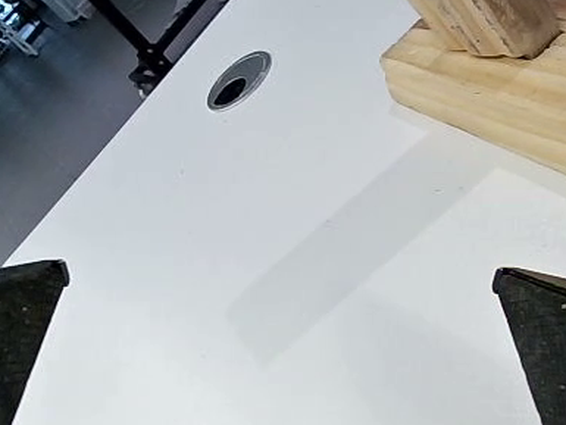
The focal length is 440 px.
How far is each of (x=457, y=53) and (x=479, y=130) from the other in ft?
0.104

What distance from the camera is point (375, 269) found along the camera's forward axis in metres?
0.180

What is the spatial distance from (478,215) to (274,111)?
16.5 centimetres

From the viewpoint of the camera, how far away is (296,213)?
0.746ft

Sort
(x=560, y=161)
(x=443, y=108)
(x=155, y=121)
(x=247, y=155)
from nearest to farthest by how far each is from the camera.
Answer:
(x=560, y=161), (x=443, y=108), (x=247, y=155), (x=155, y=121)

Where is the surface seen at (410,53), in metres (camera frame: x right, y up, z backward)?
(0.057, 0.070, -0.200)

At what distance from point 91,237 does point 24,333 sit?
27.8 centimetres

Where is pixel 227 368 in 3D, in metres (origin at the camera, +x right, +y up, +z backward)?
(-0.025, -0.069, -0.194)

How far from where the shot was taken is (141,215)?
1.043 feet

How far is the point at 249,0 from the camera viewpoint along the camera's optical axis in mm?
430

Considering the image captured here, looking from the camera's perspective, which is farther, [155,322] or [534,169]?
[155,322]

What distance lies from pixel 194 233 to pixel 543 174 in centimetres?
18.4

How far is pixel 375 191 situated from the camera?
0.205 m

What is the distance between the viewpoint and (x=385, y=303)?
0.168 m

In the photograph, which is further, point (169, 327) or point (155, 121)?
point (155, 121)

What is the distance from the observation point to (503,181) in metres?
0.170

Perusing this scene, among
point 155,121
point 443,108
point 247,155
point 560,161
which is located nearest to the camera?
point 560,161

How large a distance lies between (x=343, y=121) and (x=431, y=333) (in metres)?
0.135

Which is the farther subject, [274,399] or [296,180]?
[296,180]

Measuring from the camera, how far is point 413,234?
0.591ft

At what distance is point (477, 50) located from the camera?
6.59 inches

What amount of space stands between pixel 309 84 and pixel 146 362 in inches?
7.53

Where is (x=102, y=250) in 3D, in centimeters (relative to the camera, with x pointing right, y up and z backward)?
(-12.9, -2.8, -32.1)
